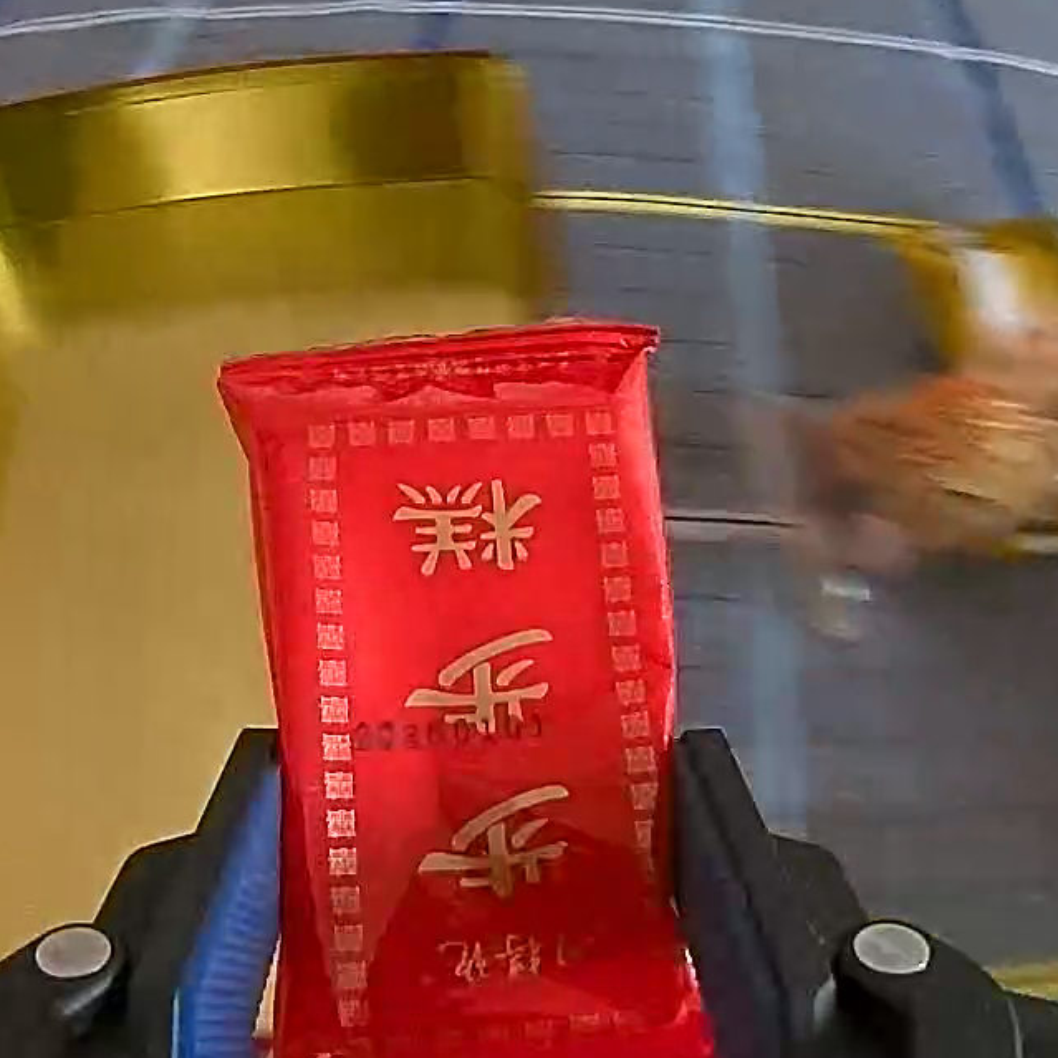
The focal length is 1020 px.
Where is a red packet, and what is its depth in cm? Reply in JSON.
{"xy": [456, 502], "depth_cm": 12.2}
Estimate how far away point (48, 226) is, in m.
0.291
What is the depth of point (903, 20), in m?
0.354
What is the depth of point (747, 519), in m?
0.238
